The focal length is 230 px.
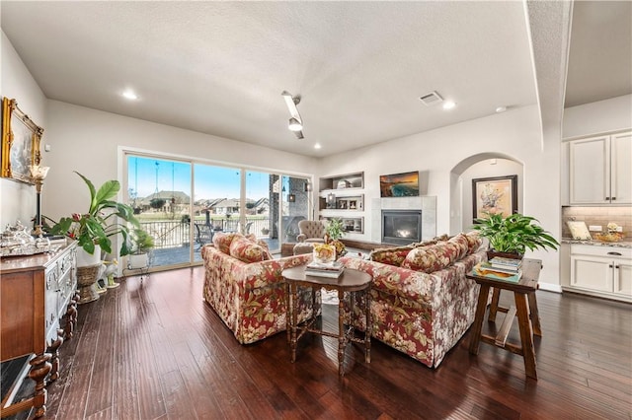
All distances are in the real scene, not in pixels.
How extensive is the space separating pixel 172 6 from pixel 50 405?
300 centimetres

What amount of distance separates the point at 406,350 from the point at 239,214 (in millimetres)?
4864

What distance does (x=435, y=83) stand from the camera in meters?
3.08

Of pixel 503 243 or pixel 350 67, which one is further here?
pixel 350 67

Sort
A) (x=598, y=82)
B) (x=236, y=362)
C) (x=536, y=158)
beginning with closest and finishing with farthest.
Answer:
(x=236, y=362) < (x=598, y=82) < (x=536, y=158)

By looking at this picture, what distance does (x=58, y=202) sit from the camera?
12.3 ft

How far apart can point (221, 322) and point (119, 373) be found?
0.91m

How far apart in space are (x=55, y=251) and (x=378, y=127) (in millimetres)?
4886

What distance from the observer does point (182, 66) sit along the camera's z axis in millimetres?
2697

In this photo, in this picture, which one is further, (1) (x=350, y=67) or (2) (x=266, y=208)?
(2) (x=266, y=208)

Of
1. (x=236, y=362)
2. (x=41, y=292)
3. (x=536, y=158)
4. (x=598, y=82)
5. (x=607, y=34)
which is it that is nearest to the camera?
(x=41, y=292)

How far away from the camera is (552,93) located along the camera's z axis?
240cm

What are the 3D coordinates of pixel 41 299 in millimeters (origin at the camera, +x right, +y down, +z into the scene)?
(-1570, 512, 1327)

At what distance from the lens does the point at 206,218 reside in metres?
5.37

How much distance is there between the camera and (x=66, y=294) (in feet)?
6.33

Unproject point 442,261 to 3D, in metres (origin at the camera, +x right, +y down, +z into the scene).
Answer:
(1.08, 0.44, 1.97)

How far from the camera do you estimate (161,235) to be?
4879mm

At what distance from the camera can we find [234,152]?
5660 mm

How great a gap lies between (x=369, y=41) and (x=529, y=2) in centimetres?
125

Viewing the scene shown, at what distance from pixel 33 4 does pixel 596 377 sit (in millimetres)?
5370

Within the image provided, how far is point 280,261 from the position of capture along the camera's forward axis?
2.30 m

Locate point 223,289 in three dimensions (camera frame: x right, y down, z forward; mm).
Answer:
(-999, 860, 2506)
